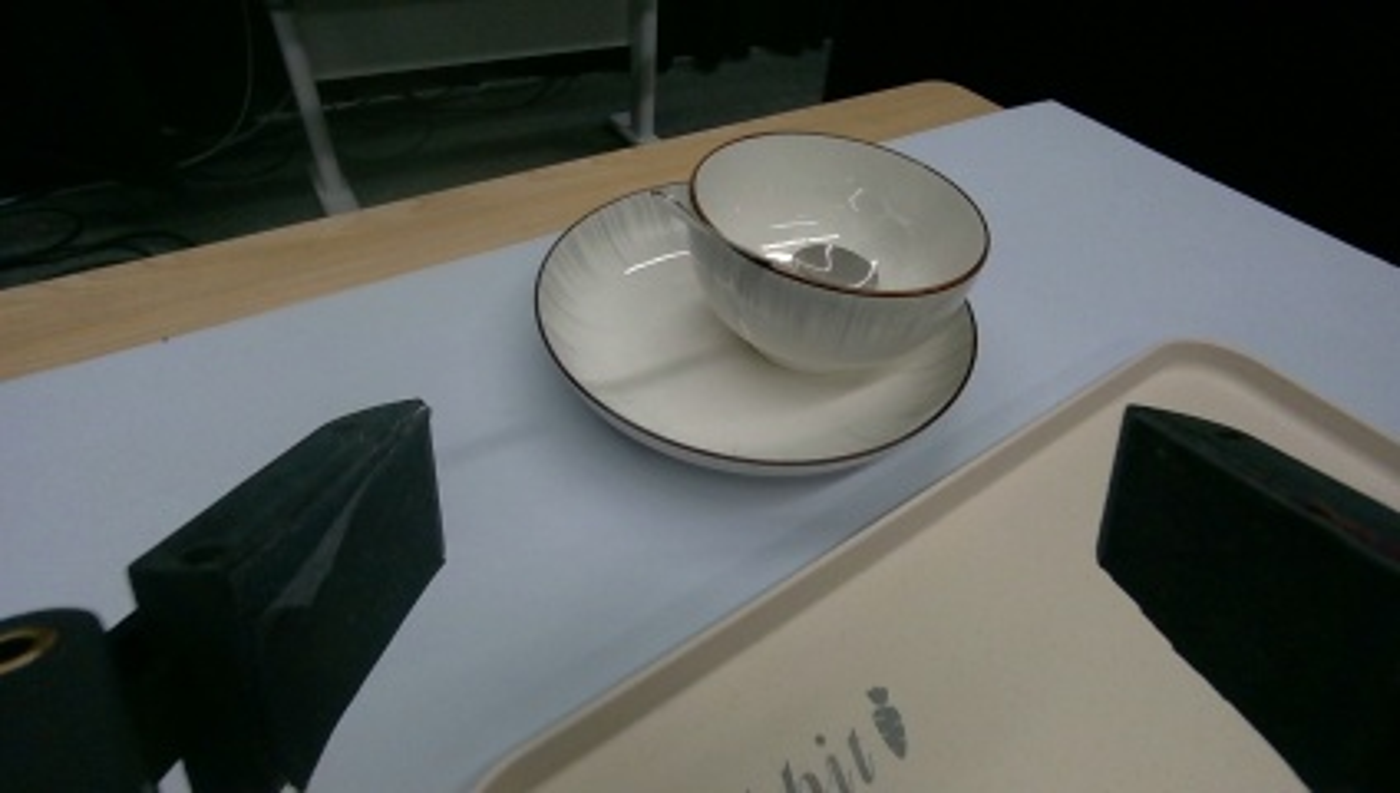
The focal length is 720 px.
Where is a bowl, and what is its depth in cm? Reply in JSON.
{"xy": [837, 236], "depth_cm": 32.0}
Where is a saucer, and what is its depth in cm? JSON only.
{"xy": [671, 378], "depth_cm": 29.3}
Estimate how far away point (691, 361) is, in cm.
30.2
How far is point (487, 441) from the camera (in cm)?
27.3
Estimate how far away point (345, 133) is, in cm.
177.6
